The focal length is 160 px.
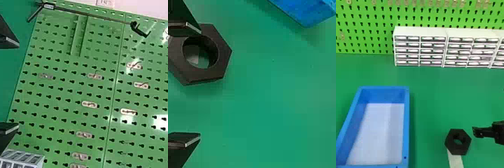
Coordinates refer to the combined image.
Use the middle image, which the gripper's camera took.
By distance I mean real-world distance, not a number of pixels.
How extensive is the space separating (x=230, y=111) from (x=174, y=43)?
14.7 cm

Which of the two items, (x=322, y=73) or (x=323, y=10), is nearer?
(x=323, y=10)

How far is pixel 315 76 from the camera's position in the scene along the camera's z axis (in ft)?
1.460

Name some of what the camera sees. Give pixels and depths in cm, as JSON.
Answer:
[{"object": "nut", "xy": [174, 64], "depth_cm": 23.2}]

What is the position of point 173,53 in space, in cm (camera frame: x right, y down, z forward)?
(-10.3, -4.1, 23.3)

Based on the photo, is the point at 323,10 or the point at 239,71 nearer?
the point at 239,71

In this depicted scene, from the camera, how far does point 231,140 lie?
309mm

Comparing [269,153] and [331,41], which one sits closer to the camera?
[269,153]

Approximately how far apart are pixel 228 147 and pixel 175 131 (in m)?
0.094

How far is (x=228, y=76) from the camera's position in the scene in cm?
32.0

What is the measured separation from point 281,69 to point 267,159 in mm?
202

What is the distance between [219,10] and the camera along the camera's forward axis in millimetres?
325

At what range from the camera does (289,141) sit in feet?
1.232

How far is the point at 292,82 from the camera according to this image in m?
0.399

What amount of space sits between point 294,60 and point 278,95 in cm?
10.7

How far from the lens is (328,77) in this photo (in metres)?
0.473

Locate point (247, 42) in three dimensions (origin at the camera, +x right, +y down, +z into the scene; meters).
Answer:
(-0.008, -0.087, 0.348)

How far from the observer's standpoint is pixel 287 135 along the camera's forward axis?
37.5cm
